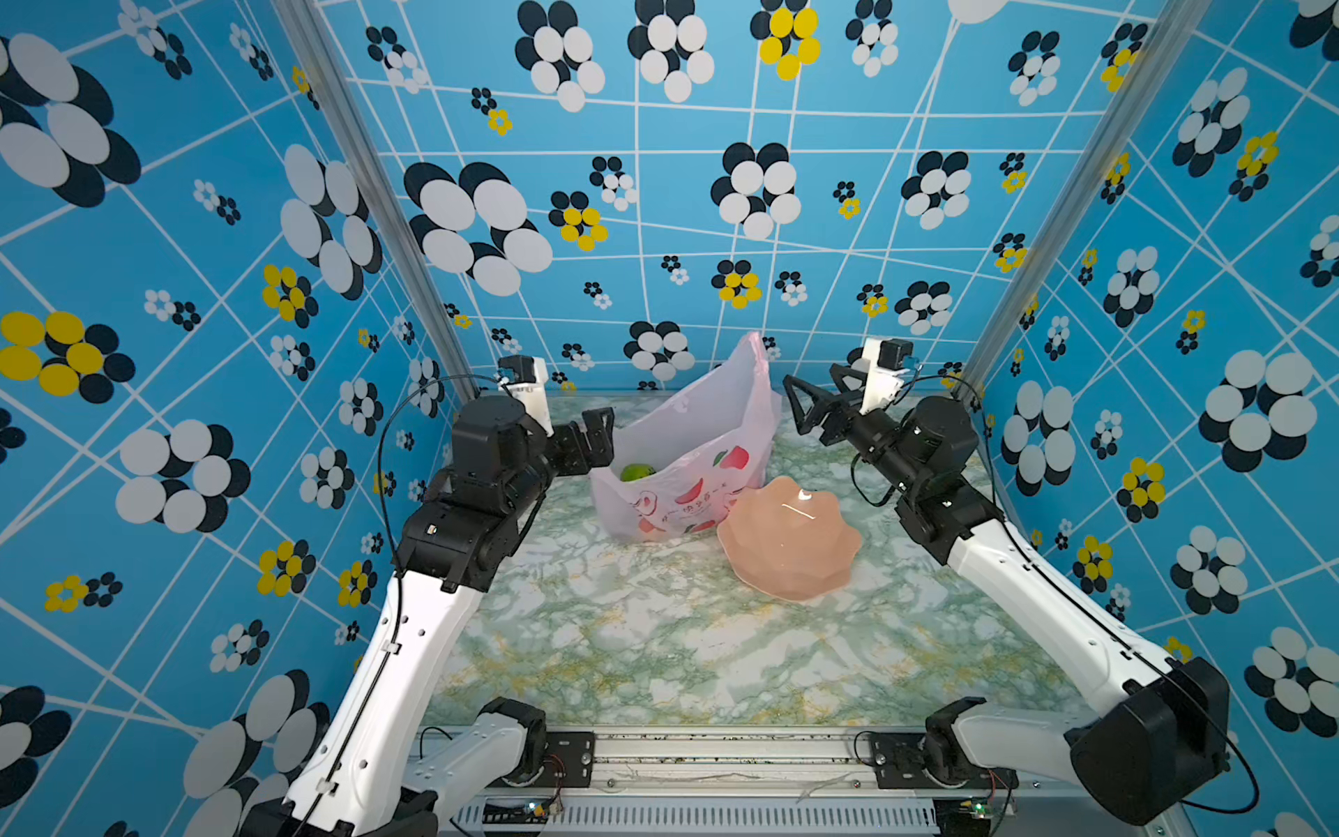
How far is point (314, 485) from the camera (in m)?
0.764
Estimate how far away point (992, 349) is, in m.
1.136
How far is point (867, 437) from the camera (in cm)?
62.5
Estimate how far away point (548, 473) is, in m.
0.554
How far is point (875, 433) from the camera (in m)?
0.619
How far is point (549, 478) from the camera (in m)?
0.561
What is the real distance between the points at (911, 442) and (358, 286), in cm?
88.5
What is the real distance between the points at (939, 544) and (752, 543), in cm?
44.1
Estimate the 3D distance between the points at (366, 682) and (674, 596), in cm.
57.7
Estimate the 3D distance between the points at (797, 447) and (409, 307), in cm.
85.0
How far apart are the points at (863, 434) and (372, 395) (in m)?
0.814
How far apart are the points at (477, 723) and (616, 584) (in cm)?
34.7
